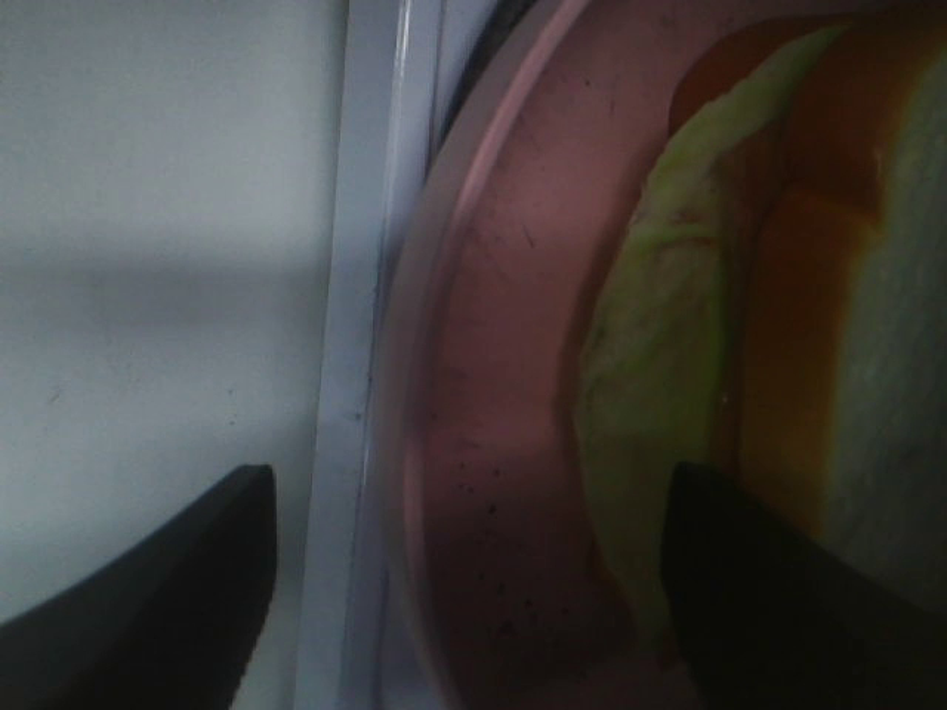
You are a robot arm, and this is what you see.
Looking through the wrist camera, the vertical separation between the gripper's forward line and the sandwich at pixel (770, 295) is 27 mm up.
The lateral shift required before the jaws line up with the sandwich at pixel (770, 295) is 57 mm right.
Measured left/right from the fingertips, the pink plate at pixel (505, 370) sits 7 mm right.
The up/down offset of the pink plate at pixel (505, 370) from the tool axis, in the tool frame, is 11 mm up.
